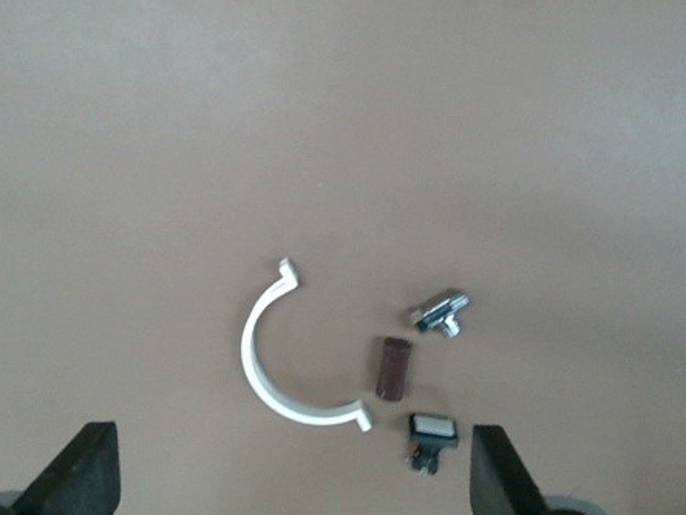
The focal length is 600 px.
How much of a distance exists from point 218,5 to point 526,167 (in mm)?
340

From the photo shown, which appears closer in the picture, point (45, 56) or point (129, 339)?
point (45, 56)

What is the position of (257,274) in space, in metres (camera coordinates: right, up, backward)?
(-0.089, -0.017, -0.624)

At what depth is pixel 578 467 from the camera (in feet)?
2.19

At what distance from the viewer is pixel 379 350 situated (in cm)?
64.1

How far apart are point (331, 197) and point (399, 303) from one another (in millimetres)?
132

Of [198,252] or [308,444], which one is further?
[308,444]

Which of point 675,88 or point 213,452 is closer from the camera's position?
point 675,88

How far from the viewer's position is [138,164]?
599mm

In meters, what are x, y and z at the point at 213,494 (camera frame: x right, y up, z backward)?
(-0.146, -0.267, -0.683)

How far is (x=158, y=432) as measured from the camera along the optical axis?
666mm

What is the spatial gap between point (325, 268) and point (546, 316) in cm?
23.6

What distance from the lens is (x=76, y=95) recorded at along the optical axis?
584 millimetres

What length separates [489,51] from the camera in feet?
1.87

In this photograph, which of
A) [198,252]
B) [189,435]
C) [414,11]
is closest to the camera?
[414,11]

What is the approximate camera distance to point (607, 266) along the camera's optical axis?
61.7 cm

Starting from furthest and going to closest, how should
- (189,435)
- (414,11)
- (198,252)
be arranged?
(189,435)
(198,252)
(414,11)

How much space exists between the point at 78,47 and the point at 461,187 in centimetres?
40.4

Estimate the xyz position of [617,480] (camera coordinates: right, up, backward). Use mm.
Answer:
(302, -245, -672)

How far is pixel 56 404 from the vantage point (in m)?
0.66

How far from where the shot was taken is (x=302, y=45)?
571 mm

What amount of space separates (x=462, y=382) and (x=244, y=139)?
0.34 m

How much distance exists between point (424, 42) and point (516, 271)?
0.25m
